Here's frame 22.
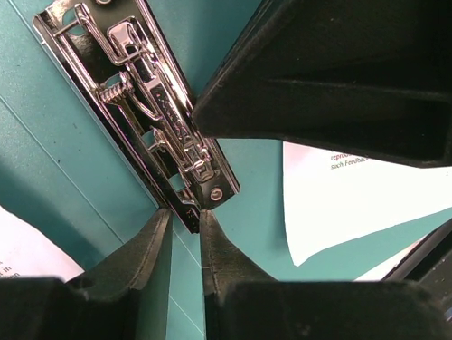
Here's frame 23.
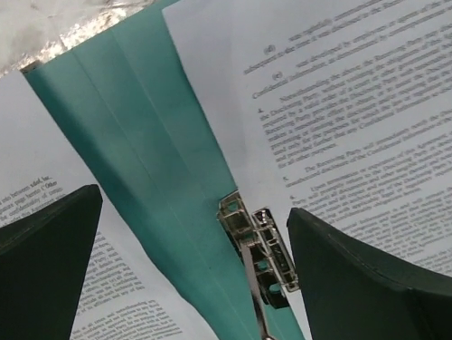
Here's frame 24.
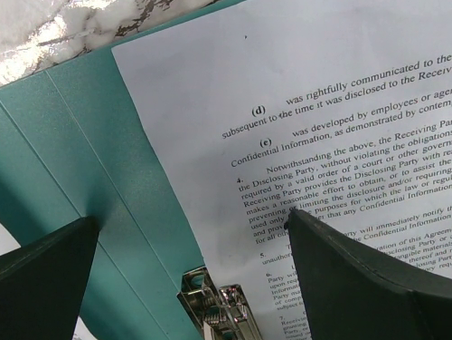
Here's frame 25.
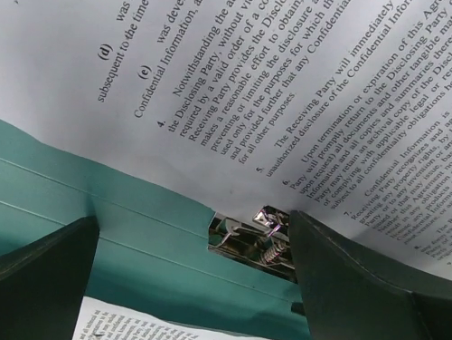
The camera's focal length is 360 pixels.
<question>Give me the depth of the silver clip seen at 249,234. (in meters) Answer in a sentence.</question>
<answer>The depth is 0.161 m.</answer>
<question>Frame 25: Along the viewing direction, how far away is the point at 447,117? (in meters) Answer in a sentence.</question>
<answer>It's about 0.139 m away.</answer>
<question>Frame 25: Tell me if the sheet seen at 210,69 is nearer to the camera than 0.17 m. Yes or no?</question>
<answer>Yes.</answer>
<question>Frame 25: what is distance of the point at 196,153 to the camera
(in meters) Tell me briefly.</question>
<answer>Maybe 0.134 m.</answer>
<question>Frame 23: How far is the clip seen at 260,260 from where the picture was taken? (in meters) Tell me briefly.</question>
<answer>0.218 m from the camera.</answer>
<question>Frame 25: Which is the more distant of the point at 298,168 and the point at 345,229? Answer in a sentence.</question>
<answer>The farther one is the point at 345,229.</answer>
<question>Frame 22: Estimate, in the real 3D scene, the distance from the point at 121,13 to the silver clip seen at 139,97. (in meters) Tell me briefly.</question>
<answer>Around 0.026 m, point to point.</answer>
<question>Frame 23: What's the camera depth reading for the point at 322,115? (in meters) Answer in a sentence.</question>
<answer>It's about 0.187 m away.</answer>
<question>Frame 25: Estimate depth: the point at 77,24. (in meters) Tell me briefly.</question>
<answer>0.105 m from the camera.</answer>
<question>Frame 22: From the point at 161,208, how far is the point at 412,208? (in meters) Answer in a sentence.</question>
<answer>The distance is about 0.147 m.</answer>
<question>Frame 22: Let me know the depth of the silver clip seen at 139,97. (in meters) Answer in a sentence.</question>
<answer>That's 0.119 m.</answer>
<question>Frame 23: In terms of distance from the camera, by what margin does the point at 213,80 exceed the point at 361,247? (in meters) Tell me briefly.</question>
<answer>Roughly 0.070 m farther from the camera.</answer>
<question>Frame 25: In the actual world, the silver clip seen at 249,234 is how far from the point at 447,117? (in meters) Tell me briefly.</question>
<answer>Looks like 0.091 m.</answer>
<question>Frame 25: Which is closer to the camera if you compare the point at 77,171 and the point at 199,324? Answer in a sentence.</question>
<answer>I'd say the point at 77,171.</answer>
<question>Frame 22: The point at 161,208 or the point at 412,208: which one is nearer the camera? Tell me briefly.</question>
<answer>The point at 161,208, by the look of it.</answer>
